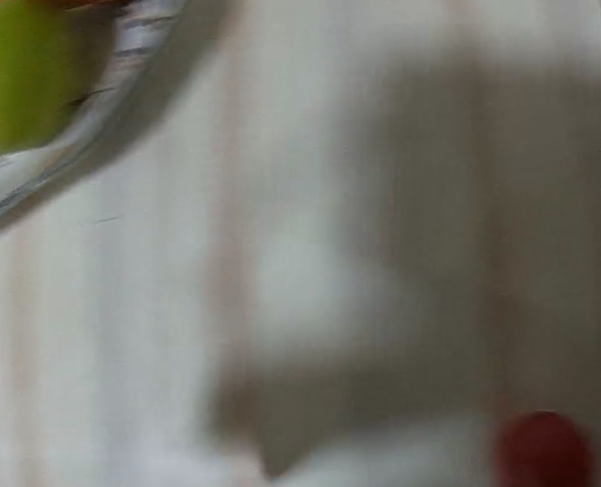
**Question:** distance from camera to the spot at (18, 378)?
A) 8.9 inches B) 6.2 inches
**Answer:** B

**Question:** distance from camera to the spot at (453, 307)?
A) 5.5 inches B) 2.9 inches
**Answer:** A

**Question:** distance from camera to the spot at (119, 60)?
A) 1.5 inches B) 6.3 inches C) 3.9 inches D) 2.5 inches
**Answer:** B

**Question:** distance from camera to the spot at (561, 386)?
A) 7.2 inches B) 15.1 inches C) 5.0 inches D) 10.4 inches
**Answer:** C

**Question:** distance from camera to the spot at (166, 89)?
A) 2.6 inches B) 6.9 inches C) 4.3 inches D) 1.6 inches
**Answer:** B

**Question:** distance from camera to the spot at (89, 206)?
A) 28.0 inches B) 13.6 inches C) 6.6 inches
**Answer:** C

